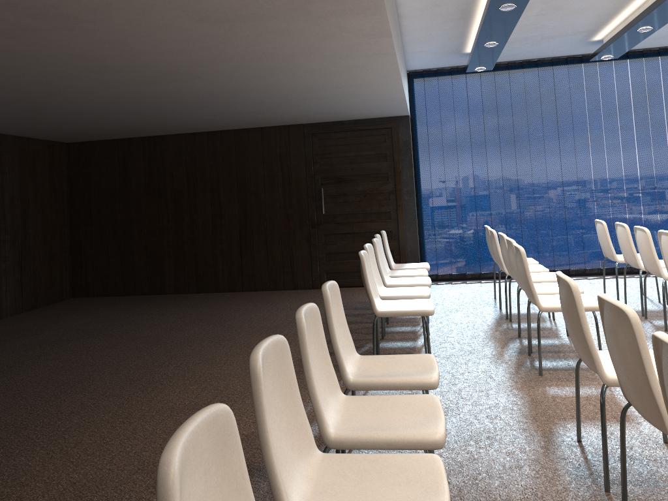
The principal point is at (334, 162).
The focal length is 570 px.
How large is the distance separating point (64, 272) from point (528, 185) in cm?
714

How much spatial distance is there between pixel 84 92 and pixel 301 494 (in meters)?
4.67

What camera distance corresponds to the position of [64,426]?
11.7ft

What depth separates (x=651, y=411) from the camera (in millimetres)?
1972

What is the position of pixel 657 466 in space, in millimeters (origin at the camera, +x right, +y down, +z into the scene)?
(1498, 1408, 2650)

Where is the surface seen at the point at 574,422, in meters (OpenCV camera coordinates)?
(1.34, 1.45, 3.19)

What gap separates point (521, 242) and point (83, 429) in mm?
6350

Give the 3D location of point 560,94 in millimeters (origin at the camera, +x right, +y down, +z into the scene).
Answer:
(3260, -977, 8222)

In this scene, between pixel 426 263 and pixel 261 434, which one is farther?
pixel 426 263

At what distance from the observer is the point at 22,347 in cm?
583

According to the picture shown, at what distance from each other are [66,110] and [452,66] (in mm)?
5303

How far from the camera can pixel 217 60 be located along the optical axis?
14.8ft

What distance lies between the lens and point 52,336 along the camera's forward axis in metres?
6.27

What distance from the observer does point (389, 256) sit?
6.62m

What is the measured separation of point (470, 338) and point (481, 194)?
351cm

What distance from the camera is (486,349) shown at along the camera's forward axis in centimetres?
472

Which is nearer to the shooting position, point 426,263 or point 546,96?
point 426,263

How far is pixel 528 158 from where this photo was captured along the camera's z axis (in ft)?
27.1

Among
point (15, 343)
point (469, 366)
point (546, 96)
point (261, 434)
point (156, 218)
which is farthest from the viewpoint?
point (156, 218)

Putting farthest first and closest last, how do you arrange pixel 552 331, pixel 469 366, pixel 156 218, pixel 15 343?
1. pixel 156 218
2. pixel 15 343
3. pixel 552 331
4. pixel 469 366

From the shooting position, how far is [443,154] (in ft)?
27.8

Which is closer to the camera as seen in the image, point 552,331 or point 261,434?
point 261,434

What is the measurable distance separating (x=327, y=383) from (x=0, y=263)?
22.2 feet
